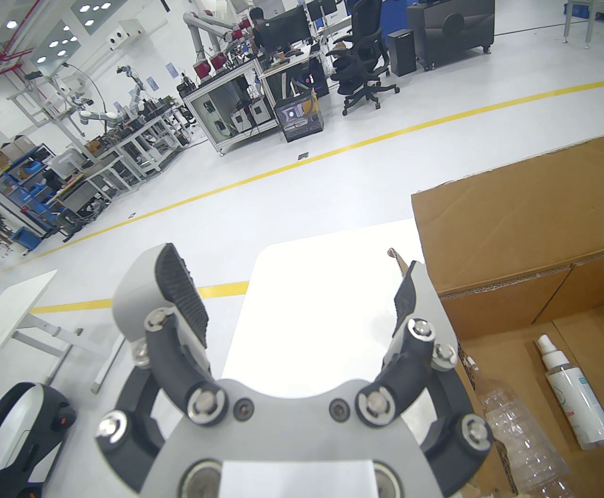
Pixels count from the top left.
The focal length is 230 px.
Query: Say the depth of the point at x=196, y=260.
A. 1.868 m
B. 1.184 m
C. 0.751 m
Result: A
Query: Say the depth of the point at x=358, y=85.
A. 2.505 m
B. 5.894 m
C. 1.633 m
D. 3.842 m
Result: A
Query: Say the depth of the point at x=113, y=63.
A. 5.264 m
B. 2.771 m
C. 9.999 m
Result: A
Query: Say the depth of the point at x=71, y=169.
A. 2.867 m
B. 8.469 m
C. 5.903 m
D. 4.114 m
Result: D
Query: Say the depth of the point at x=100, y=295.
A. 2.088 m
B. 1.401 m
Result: A
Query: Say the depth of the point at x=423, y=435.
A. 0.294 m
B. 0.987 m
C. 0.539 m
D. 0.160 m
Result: A
